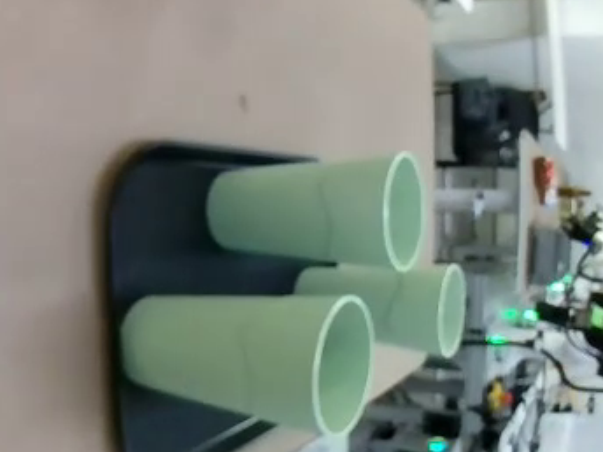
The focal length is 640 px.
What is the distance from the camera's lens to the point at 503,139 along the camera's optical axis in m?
3.092

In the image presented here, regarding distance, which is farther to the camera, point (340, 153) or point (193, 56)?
point (340, 153)

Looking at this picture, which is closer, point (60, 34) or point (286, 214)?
point (60, 34)

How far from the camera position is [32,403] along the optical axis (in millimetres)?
362

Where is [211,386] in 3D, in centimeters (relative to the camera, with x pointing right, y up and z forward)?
(-5.6, -10.0, 38.9)

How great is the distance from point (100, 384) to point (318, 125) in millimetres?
389

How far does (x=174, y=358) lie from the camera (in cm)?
40.2

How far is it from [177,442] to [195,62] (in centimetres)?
30.8

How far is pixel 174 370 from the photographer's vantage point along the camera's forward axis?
403 mm

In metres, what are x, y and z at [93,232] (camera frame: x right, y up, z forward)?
(-0.138, -0.002, 0.412)

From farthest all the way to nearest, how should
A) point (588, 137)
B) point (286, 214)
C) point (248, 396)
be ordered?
point (588, 137), point (286, 214), point (248, 396)

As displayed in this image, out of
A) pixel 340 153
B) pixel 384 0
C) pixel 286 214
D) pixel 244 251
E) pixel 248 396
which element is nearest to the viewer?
pixel 248 396

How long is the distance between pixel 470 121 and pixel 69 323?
9.457 ft

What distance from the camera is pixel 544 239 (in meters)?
2.193

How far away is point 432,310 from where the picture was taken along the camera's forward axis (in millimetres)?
560

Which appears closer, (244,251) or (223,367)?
(223,367)

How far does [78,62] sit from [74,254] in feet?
0.420

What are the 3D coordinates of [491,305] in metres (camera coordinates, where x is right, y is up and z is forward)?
(0.716, -0.287, 2.317)

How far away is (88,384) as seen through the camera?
0.405 m

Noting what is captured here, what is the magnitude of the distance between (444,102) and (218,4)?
326.5 centimetres

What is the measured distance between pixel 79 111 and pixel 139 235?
0.101 meters

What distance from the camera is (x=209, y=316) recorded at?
1.312 ft

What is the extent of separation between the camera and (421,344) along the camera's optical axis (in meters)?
0.578
